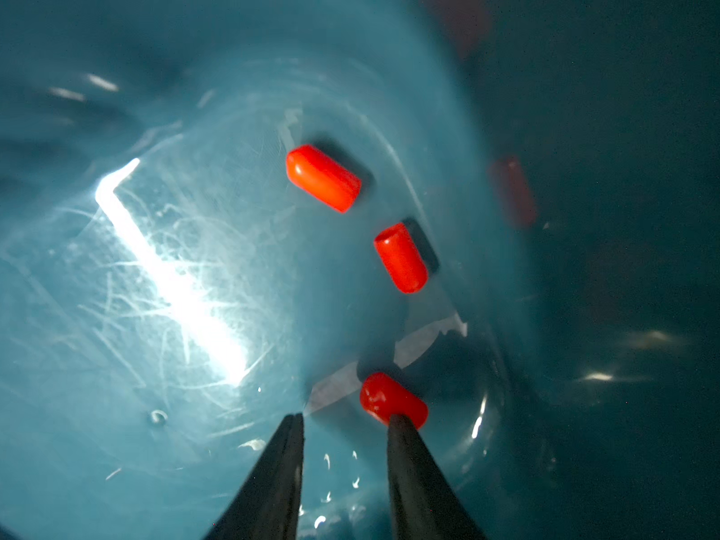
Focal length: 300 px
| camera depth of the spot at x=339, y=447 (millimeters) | 111 |
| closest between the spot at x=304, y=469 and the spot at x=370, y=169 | spot at x=370, y=169 |
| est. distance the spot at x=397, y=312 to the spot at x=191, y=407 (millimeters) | 75 |
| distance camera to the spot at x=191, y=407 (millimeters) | 100 |
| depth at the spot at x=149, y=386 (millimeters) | 96 |
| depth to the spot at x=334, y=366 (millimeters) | 100 |
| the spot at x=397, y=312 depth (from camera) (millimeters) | 95 |
